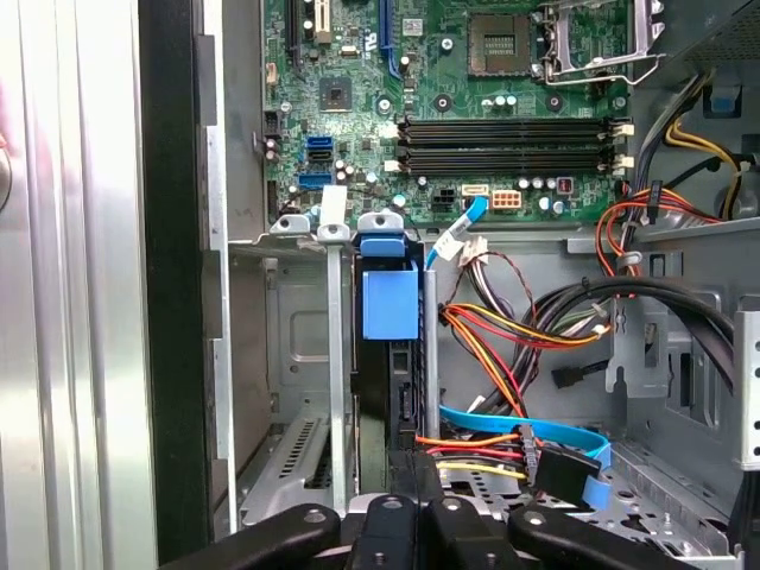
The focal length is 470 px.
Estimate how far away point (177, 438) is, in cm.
16.7
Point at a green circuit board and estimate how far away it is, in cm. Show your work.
Location: (347, 65)
Edge pixels: (270, 112), (626, 112)
Apparent size = 626 - 270 = 356 px
Physical size ≈ 24.1 cm
Distance from the camera = focal length * physical size / apparent size = 470 * 24.1 / 356 = 31.8 cm
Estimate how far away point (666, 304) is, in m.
0.256
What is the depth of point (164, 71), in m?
0.162
